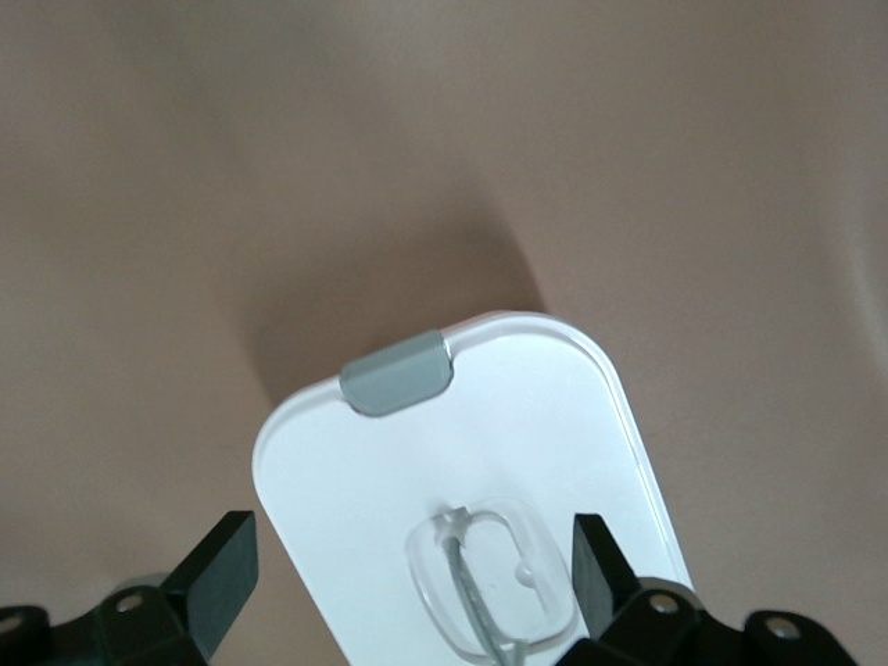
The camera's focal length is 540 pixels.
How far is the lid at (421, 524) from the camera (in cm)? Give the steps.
Real size ≈ 23.7 cm
Endpoints: (300, 571), (640, 440)
Size in the image = √((640 − 300)² + (571 − 440)²) = 364 px
Depth = focal length × real size ÷ size in the image = 540 × 23.7 ÷ 364 = 35.2 cm
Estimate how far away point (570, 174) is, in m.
0.427
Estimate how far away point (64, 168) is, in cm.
44.0
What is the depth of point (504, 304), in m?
0.456
